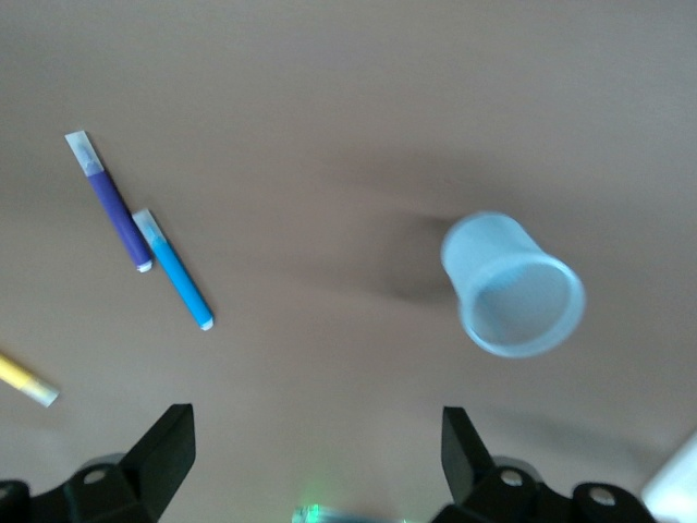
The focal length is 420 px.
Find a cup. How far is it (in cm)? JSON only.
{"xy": [521, 296], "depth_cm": 38.2}
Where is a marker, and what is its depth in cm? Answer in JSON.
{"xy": [102, 184], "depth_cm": 36.3}
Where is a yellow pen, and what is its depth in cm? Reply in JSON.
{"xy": [13, 375], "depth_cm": 46.2}
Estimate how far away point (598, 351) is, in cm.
45.6
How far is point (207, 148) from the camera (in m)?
0.36
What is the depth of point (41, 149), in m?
0.36
